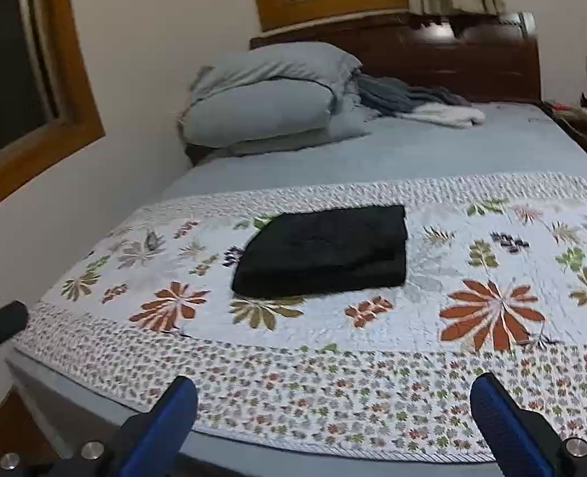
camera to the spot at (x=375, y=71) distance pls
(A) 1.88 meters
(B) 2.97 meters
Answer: (A) 1.88 meters
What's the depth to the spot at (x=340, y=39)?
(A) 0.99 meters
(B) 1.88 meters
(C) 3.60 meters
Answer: (B) 1.88 meters
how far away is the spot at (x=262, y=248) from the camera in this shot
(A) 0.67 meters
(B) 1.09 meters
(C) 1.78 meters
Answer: (A) 0.67 meters
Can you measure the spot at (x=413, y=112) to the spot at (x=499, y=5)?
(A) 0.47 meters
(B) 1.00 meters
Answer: (B) 1.00 meters
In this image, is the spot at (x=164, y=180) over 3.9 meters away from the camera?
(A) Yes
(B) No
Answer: (B) No
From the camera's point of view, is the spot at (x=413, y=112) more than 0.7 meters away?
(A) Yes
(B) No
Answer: (A) Yes
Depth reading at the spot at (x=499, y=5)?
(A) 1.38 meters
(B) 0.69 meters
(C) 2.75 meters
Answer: (A) 1.38 meters
